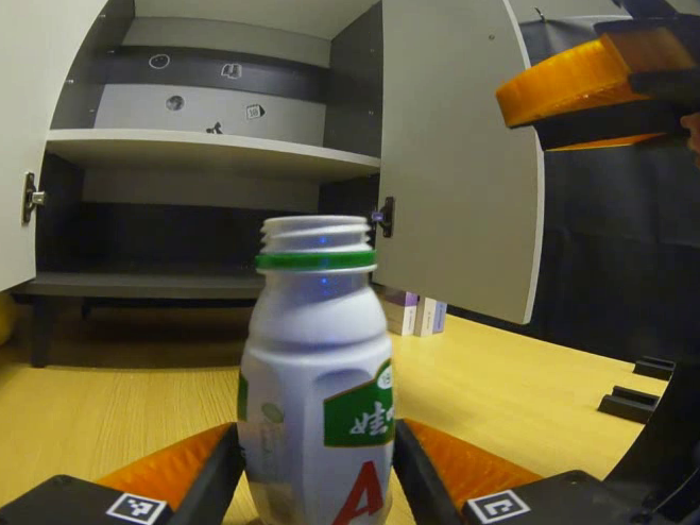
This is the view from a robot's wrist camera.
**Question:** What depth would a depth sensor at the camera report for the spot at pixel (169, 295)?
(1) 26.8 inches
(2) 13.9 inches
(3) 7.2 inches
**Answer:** 2

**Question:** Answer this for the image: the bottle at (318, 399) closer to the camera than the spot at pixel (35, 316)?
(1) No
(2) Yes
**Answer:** 2

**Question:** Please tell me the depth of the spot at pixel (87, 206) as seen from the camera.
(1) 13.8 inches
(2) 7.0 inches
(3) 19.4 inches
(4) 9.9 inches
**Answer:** 3

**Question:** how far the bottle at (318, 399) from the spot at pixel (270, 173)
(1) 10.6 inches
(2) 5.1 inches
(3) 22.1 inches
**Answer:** 3

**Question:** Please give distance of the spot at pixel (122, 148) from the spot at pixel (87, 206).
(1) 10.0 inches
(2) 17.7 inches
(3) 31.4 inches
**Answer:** 1

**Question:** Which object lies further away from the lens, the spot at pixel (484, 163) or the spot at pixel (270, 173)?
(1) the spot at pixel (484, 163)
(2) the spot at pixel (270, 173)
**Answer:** 2

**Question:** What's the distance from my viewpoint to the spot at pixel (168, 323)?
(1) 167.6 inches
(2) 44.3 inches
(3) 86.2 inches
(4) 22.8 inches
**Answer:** 4

